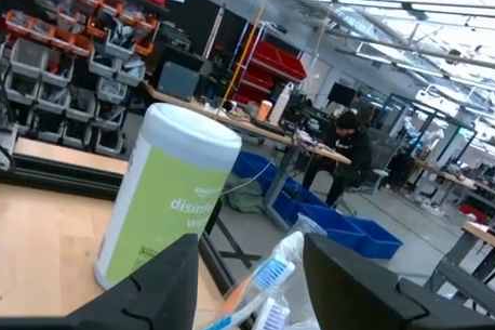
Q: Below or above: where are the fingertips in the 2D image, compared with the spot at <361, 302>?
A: above
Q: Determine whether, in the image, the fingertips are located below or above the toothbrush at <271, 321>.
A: above
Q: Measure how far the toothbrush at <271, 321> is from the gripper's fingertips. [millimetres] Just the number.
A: 126
